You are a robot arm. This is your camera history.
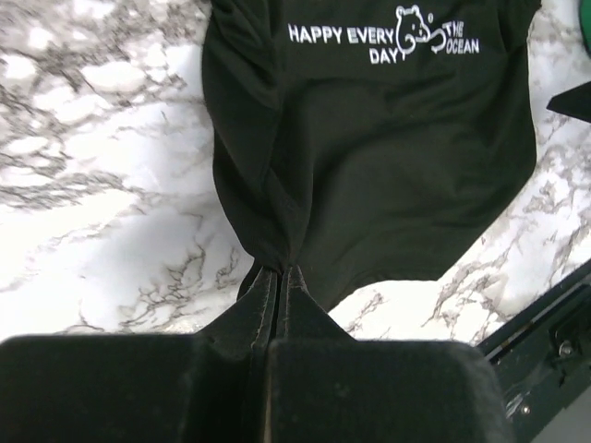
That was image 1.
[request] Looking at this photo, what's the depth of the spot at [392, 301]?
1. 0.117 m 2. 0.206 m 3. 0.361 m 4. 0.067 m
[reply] 3
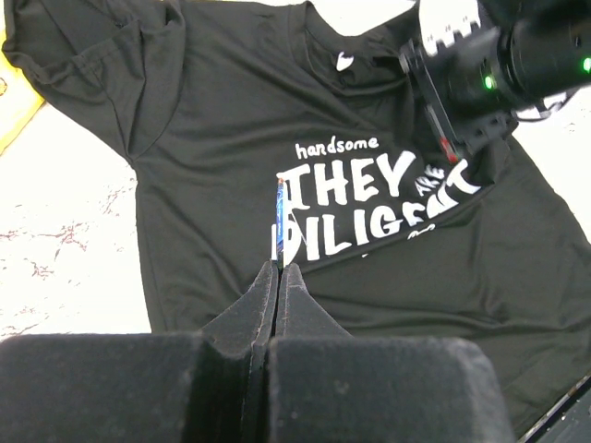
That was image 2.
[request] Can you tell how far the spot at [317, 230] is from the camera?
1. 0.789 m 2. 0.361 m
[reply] 2
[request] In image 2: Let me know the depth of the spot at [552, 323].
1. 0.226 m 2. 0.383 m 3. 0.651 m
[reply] 2
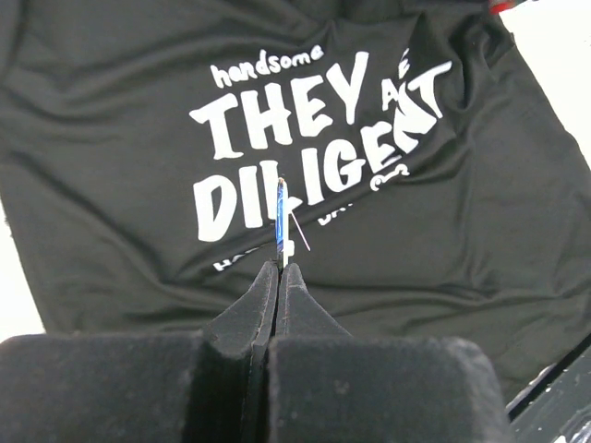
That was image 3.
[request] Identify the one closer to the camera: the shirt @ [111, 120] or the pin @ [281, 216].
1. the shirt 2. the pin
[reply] 2
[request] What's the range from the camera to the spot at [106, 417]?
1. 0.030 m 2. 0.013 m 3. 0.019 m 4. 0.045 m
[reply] 1
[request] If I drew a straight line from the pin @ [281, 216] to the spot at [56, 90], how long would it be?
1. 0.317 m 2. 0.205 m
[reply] 2
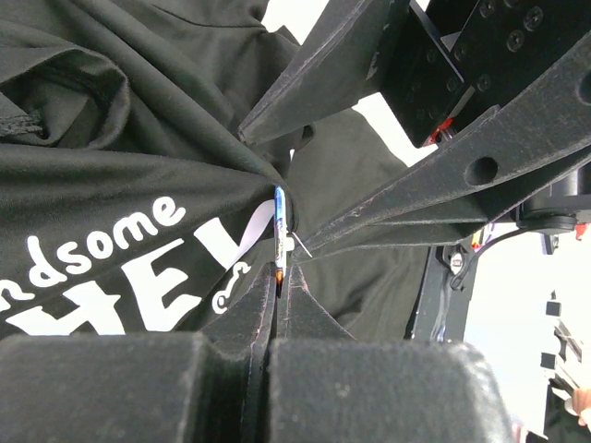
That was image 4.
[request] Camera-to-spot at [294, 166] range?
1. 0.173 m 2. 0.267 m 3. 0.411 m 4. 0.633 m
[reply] 2
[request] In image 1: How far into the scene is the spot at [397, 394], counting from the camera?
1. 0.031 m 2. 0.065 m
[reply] 1
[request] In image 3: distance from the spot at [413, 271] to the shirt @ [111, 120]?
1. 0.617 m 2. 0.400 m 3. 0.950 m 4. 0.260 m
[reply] 4
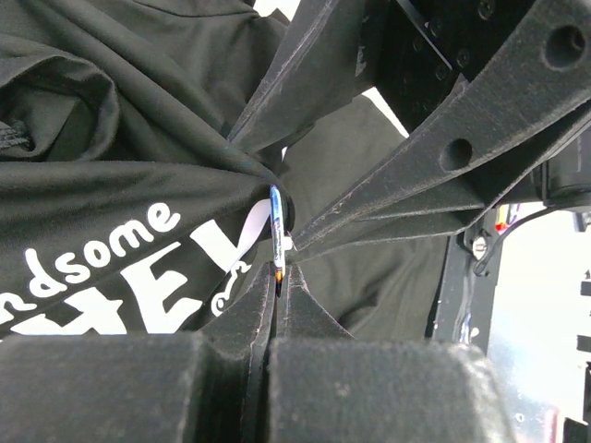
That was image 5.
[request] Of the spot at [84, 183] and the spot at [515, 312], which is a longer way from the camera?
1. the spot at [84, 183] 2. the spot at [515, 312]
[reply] 2
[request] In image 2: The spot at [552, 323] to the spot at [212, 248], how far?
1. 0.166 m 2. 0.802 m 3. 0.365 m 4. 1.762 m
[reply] 3
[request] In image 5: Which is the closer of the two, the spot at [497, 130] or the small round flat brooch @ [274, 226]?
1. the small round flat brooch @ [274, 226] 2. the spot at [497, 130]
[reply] 2
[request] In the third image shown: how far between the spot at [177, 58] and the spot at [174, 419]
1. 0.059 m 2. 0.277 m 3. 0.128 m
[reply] 2
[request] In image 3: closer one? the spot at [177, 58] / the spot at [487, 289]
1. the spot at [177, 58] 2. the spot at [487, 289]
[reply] 1
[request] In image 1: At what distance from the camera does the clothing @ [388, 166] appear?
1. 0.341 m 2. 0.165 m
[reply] 1
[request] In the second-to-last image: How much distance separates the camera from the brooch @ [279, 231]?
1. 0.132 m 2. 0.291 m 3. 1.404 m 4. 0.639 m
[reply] 1
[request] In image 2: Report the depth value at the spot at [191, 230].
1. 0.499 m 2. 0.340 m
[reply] 2
